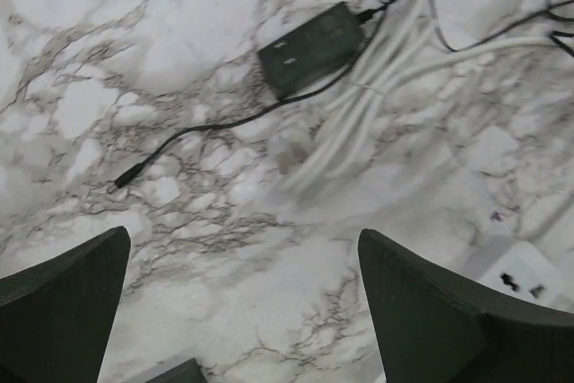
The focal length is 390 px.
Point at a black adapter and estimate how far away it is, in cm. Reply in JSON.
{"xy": [315, 49], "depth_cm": 27.1}
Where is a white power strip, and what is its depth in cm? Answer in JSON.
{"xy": [518, 268], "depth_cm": 27.8}
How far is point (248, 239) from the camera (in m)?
0.314
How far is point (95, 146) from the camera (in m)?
0.319
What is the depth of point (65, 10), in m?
0.322
